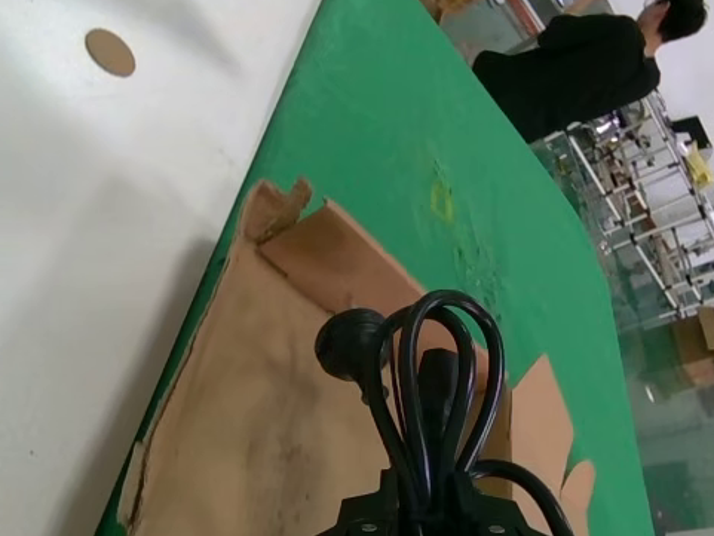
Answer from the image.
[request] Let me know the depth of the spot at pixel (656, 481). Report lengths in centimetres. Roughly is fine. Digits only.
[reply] 315
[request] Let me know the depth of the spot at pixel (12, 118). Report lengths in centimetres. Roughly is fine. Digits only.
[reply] 24
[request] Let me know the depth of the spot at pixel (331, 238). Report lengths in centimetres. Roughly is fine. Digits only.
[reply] 29
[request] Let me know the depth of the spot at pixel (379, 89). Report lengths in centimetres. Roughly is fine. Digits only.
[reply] 51
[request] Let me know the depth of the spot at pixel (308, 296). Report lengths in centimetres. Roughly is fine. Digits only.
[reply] 33
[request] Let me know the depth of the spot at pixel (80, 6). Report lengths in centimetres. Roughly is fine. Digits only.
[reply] 30
